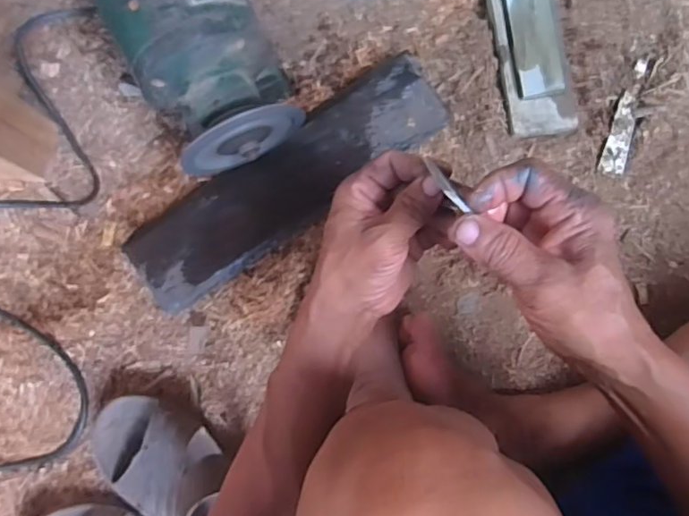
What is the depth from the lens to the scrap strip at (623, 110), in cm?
69.6
